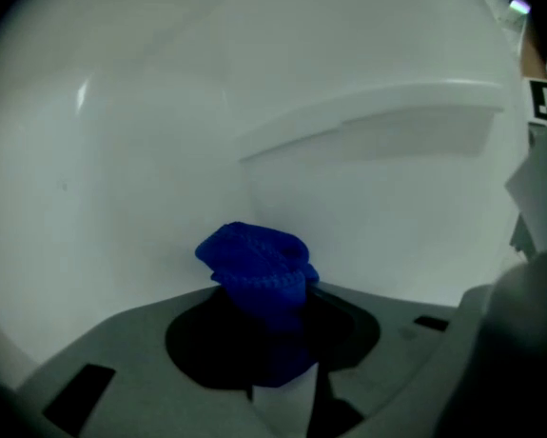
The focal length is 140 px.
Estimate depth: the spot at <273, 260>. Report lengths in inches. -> Somewhere near 2.8in.
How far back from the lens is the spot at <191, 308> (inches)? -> Approximately 2.2in.
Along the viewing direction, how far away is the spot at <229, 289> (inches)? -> Approximately 2.8in.
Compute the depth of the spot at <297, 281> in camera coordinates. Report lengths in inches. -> Looks like 2.8in.
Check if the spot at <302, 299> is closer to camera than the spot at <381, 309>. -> no
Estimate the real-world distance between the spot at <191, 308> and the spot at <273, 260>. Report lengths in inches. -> Approximately 1.8in.
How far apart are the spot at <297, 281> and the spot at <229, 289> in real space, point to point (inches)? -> Best guess: 1.4in.
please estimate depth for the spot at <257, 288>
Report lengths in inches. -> Estimated at 2.7in.
